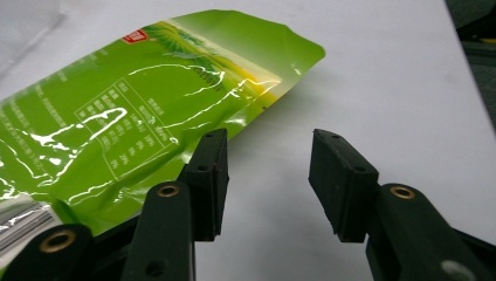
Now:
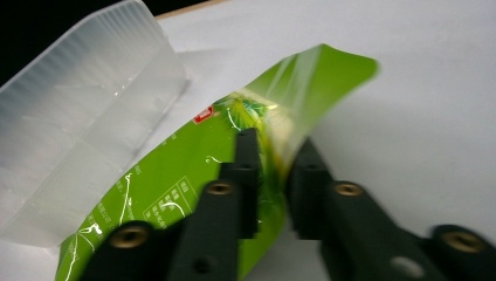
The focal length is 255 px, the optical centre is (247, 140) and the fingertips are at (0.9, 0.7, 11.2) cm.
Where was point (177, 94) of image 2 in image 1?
[48, 27]
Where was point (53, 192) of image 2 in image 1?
out of view
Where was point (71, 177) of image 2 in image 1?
out of view
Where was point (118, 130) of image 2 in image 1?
out of view
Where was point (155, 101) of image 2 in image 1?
[21, 29]
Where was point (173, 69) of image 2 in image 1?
[45, 2]
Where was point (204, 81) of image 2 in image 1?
[82, 17]
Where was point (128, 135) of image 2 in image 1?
out of view
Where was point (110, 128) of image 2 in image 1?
out of view
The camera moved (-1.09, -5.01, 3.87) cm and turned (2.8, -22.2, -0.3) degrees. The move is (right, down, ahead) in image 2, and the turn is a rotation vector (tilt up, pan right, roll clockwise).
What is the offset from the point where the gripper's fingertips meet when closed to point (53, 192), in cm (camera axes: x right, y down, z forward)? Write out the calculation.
In image 1: out of view, so can't triangulate
Estimated depth ≈ 19.0 cm
Right of the camera = (x - centre x) · depth / focal length = (53 - 247) · 19.0 / 255 = -14.5 cm
Down from the camera = (y - centre y) · depth / focal length = (192 - 140) · 19.0 / 255 = 3.9 cm
From the fingertips = (right, down, depth) - fingertips = (-14.5, 3.9, 19.0) - (0.9, 0.7, 11.2) = (-15.4, 3.2, 7.8) cm
Between the fingers? no
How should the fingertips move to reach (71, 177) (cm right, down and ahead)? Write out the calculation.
In image 1: out of view, so can't triangulate
Estimated depth ≈ 20.0 cm
Right of the camera = (x - centre x) · depth / focal length = (71 - 247) · 20.0 / 255 = -13.8 cm
Down from the camera = (y - centre y) · depth / focal length = (177 - 140) · 20.0 / 255 = 2.9 cm
From the fingertips = (right, down, depth) - fingertips = (-13.8, 2.9, 20.0) - (0.9, 0.7, 11.2) = (-14.7, 2.2, 8.8) cm
Between the fingers? no
